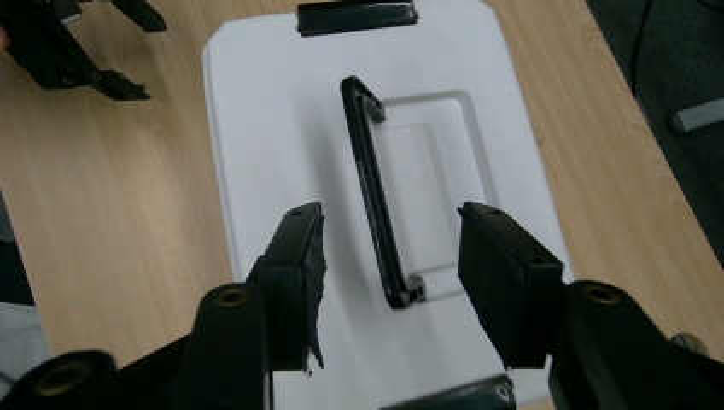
- the point at (96, 29) observed depth (centimetres): 34.2
- front-most of the point at (711, 140), the point at (593, 221): point at (593, 221)
- Euclidean distance the point at (711, 140) to the point at (70, 137) (centimetres): 161.4
- the point at (127, 60) distance to camera (centimetres): 34.1
- the point at (70, 137) z-depth (centimetres): 32.4
- the point at (157, 212) camera distance (centimetres): 32.3
